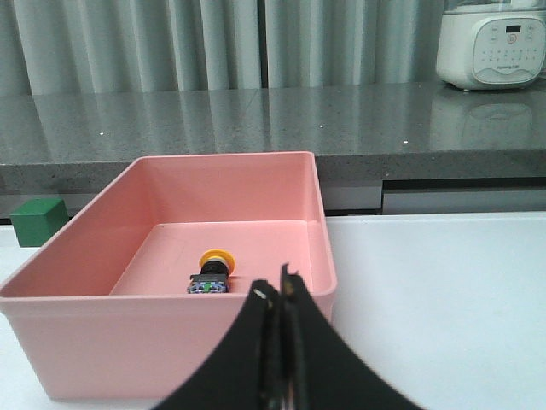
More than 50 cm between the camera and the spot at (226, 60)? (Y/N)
Y.
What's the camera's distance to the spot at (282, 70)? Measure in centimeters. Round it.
The camera is 115 cm from the spot at (282, 70).
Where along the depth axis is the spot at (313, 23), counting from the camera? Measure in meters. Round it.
The camera is 1.09 m from the spot at (313, 23).
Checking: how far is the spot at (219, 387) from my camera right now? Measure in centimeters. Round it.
7 cm.
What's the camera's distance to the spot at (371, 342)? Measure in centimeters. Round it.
Around 38 cm.
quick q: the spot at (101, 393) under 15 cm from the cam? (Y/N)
N.
